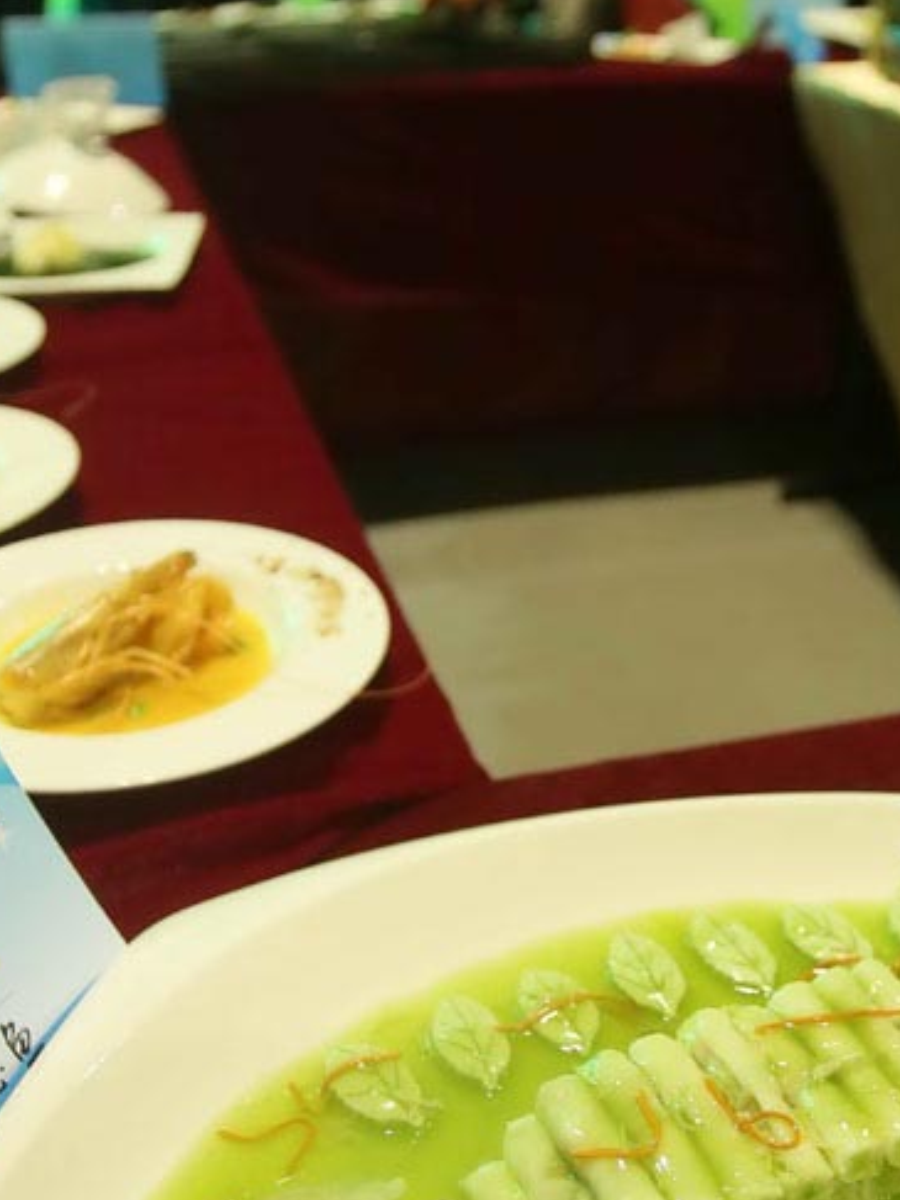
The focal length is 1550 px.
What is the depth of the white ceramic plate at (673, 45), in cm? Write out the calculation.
Endpoints: (591, 43), (737, 44)
True size ≈ 27.9 cm
Size in the image = √((737 − 591)² + (44 − 43)²) = 146 px
Distance = focal length × true size ÷ size in the image = 1550 × 27.9 ÷ 146 = 296.2 cm
